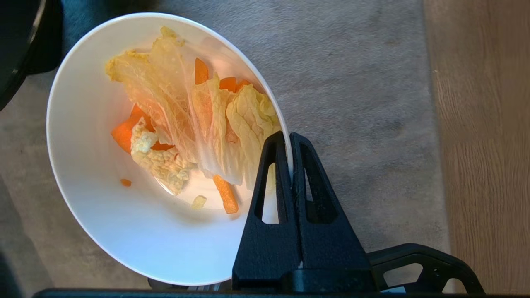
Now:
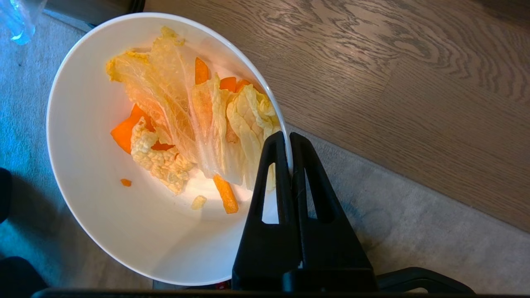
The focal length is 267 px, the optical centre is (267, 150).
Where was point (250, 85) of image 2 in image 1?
moved
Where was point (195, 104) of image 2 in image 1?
moved
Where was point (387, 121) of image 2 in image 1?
[456, 121]
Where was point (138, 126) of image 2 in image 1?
moved
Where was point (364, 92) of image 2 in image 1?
[444, 85]
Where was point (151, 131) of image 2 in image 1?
moved
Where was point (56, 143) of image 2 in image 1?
moved
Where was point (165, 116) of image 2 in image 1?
moved
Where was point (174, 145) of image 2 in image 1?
moved
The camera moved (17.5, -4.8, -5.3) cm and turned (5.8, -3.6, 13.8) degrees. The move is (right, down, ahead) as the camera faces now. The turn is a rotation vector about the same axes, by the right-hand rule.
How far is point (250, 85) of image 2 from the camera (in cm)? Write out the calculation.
Same point in image 1: it moved, so can't triangulate
Depth by eye ≈ 12.6 cm
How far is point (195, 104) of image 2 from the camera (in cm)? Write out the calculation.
Same point in image 1: it moved, so can't triangulate
Depth by eye ≈ 13.1 cm
